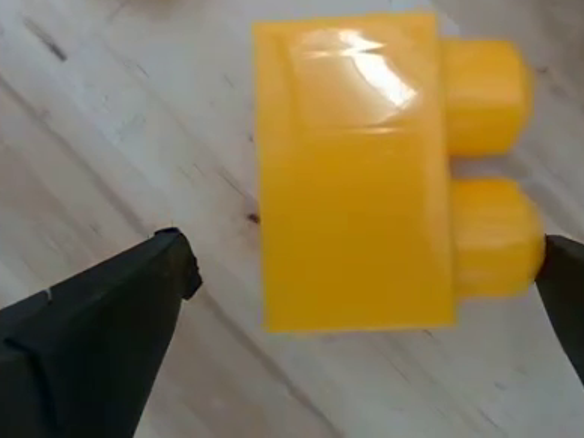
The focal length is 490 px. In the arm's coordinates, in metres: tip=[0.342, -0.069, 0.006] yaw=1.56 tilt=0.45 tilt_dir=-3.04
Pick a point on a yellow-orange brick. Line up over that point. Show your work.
Yellow-orange brick: at (380, 167)
Spot straight below the gripper: (364, 252)
Offset right in the picture ≈ 0.002 m
Offset up in the picture ≈ 0.017 m
Picture right, in the arm's axes = (cos(yaw), sin(yaw)) = (cos(1.56), sin(1.56)) = (0.011, 1.000)
Picture up, in the arm's axes = (-sin(yaw), cos(yaw)) = (-1.000, 0.011)
Move = offset right · picture right + offset up · picture up = 0.002 · (0.011, 1.000) + 0.017 · (-1.000, 0.011) = (-0.017, 0.002) m
New position = tip + move = (0.342, -0.069) + (-0.017, 0.002) = (0.325, -0.067) m
Distance to move = √((-0.017)² + 0.002²) = 0.017 m
Lined up already (within 0.02 m)? 0.017 < 0.02, so yes
